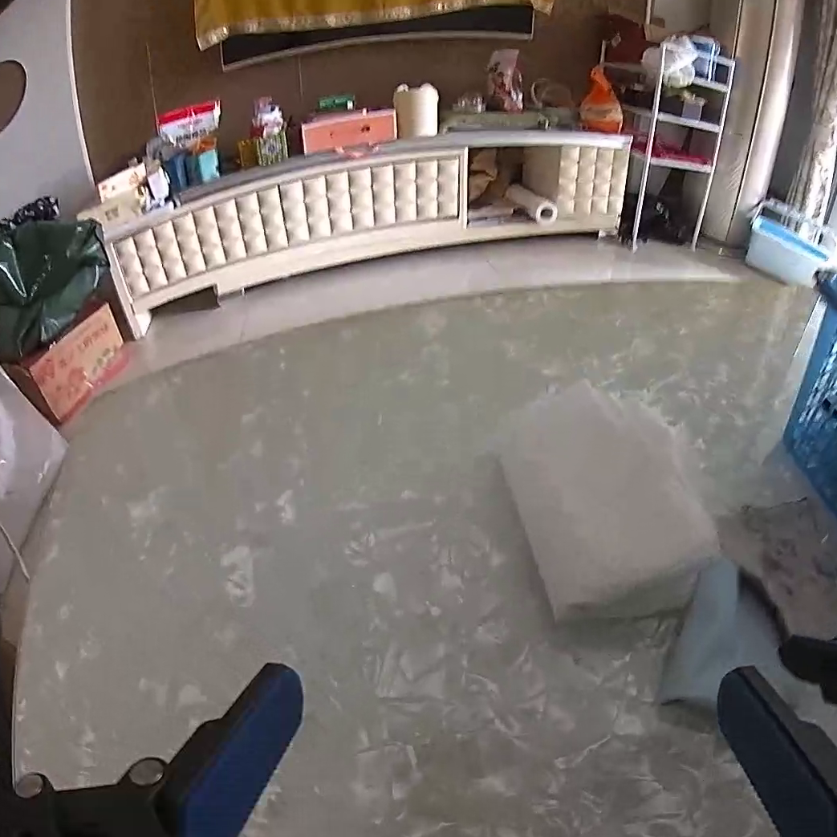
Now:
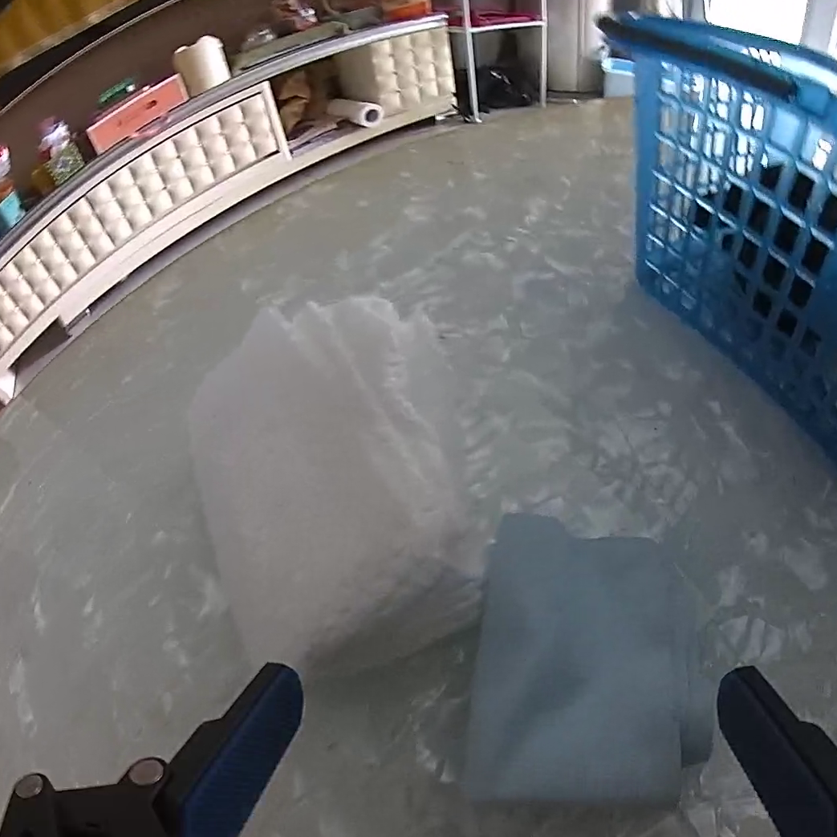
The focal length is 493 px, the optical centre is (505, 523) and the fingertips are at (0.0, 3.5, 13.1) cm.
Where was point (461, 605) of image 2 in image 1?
[682, 593]
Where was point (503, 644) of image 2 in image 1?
[702, 619]
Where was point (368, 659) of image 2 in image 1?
[622, 609]
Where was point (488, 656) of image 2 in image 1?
[691, 623]
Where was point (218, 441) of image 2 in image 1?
[544, 453]
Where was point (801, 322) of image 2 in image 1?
out of view
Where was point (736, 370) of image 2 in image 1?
[831, 513]
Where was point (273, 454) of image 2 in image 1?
[592, 474]
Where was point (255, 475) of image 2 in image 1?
[576, 482]
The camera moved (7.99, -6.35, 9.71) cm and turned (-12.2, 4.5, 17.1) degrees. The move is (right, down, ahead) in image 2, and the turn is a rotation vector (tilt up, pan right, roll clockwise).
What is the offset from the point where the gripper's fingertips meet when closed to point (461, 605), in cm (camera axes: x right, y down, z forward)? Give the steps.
Match in image 1: (682, 593)
Lens distortion: too large to triangulate
Estimated depth: about 14.1 cm
Right of the camera = (x - centre x) * depth / focal length = (461 - 505) * 14.1 / 493 = -1.3 cm
Down from the camera = (y - centre y) * depth / focal length = (605 - 523) * 14.1 / 493 = 2.3 cm
From the fingertips = (right, down, depth) - fingertips = (-1.3, 2.3, 14.1) - (0.0, 3.5, 13.1) = (-1.3, -1.2, 1.0) cm
If I closed now, would that point be between the fingertips? maybe
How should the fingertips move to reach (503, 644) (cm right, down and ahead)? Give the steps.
Match in image 1: (702, 619)
Lens distortion: small
With the camera's turn undone = (702, 619) rotated by (12.2, -4.5, -17.1) degrees = (661, 459)
Disparity in y = 459 - 644 = -185 px
Pixels from centre = 459 - 523 = -64 px
Depth = (focal length * move down - pixels from centre * move ahead) / disparity = (493 * (-6.35) - (-64) * 9.71) / (-185) = (-3130.55 - (-621.44)) / (-185) = -2509.11 / (-185) = 13.6 cm
Right of the camera = (x - centre x) * depth / focal length = (503 - 505) * 13.6 / 493 = -0.1 cm
Down from the camera = (y - centre y) * depth / focal length = (644 - 523) * 13.6 / 493 = 3.3 cm
From the fingertips = (right, down, depth) - fingertips = (-0.1, 3.3, 13.6) - (0.0, 3.5, 13.1) = (-0.1, -0.2, 0.5) cm
If I closed now, would that point be between the fingertips? maybe
